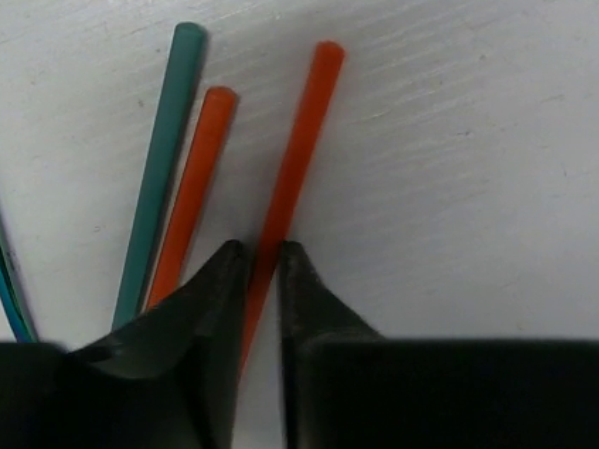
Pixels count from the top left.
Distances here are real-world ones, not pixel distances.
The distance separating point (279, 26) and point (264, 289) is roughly 0.071 m.
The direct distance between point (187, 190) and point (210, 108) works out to 0.022 m.
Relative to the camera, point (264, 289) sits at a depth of 0.156 m.
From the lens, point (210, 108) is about 0.133 m away.
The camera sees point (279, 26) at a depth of 0.127 m.
